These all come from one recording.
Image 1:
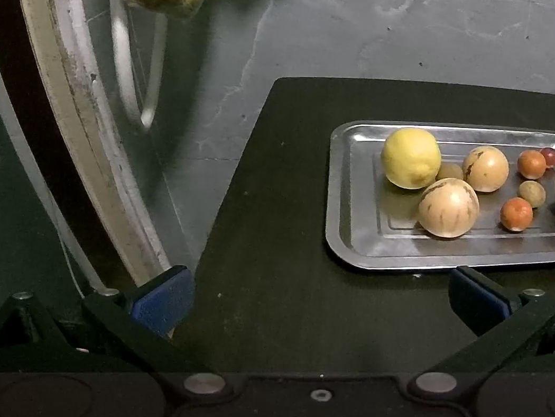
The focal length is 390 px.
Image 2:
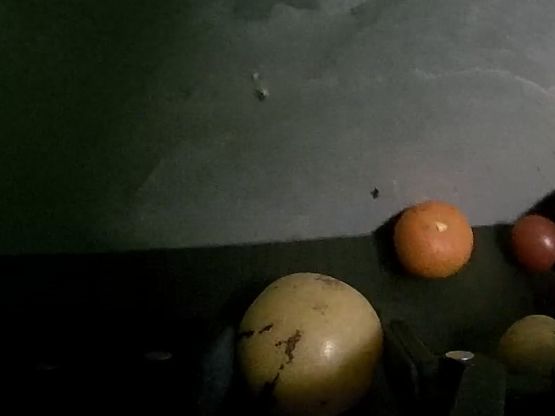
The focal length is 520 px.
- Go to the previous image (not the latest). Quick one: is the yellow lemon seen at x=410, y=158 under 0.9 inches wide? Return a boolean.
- false
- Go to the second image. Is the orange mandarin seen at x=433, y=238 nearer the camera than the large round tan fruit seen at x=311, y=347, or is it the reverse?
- the large round tan fruit
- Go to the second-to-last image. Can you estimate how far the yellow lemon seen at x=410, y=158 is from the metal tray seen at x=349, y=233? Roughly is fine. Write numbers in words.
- three inches
